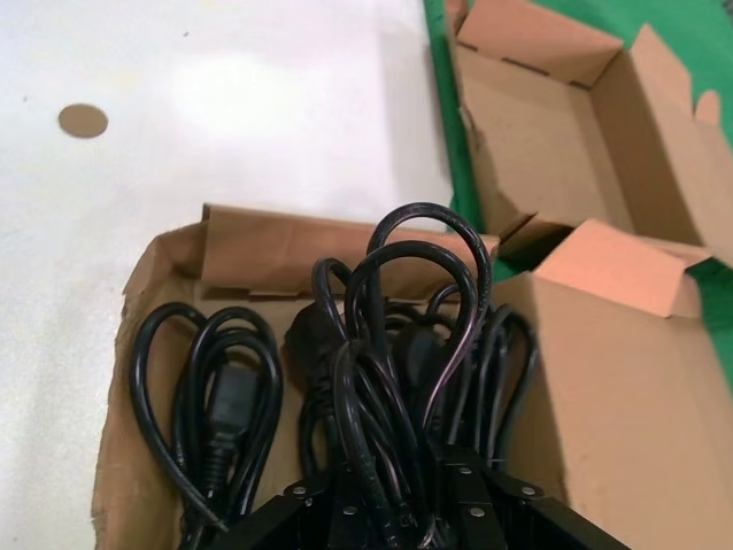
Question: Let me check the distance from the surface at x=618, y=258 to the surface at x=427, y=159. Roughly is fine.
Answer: 16 cm

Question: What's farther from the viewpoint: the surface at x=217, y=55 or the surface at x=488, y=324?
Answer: the surface at x=217, y=55

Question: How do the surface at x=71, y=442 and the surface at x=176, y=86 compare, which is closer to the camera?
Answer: the surface at x=71, y=442

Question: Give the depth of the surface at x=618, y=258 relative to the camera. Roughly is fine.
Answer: 32 cm

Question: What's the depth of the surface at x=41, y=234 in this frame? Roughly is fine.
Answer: 24 cm

